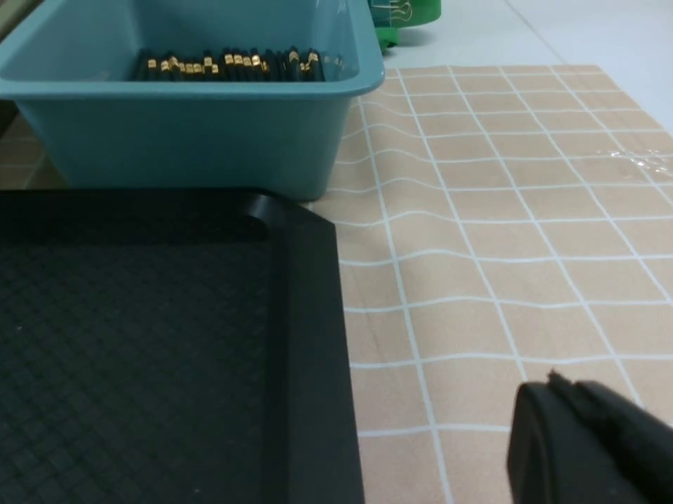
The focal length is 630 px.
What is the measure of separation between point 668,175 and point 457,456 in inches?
11.88

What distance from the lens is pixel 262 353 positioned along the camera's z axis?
31.2 centimetres

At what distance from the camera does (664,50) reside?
0.658 meters

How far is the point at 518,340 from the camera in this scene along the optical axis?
0.326m

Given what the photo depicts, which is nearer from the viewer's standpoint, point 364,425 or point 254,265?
point 364,425

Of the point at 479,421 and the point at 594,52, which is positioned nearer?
the point at 479,421

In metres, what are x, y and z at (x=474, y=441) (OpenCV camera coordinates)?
(0.060, 0.083, 0.277)

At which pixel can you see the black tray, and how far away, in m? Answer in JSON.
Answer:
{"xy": [315, 337], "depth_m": 0.283}

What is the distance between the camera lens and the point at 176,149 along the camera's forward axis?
14.95 inches

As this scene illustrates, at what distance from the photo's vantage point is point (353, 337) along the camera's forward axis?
324mm

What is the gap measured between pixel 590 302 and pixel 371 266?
4.80 inches

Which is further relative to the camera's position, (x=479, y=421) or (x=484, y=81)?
(x=484, y=81)

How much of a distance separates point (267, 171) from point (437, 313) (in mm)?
143

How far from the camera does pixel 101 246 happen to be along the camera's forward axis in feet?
1.227

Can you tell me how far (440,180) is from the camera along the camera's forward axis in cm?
44.8

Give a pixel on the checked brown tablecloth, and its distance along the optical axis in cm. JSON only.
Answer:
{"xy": [533, 266], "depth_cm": 37.5}

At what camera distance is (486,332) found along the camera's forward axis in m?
0.329

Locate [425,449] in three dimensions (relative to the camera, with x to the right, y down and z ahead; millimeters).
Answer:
(38, 85, 272)

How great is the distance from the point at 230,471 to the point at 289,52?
0.432m
